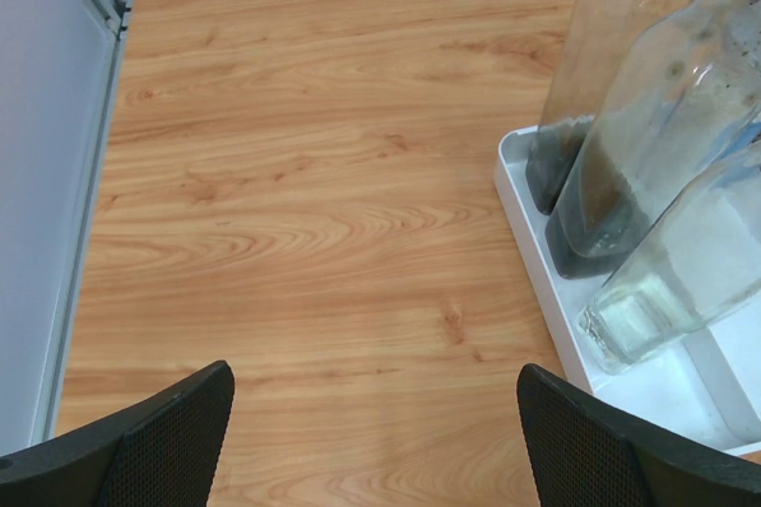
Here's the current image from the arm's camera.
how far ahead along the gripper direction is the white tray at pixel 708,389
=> 0.105m
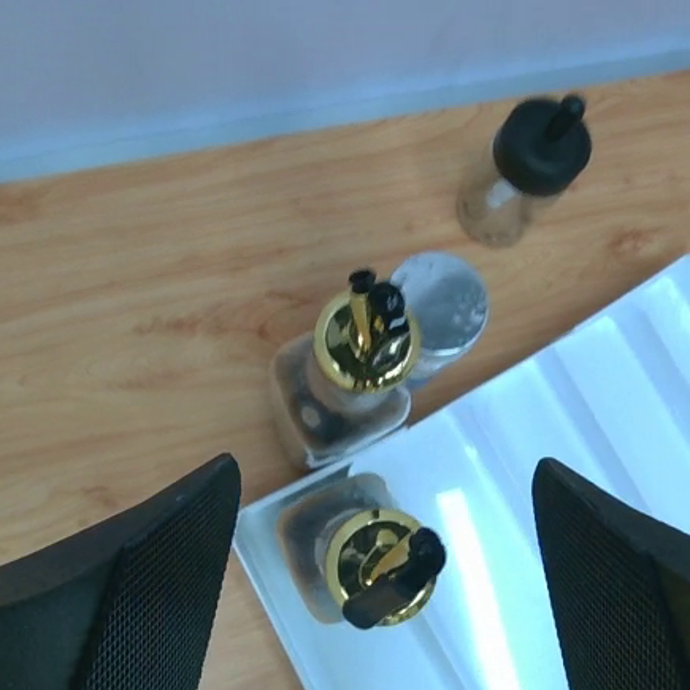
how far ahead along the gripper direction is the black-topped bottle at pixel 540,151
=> 0.296m
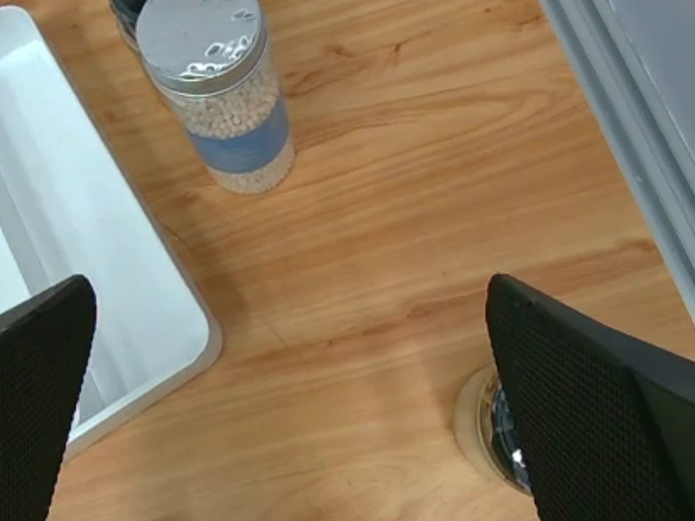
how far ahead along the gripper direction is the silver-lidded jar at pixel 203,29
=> 0.161m
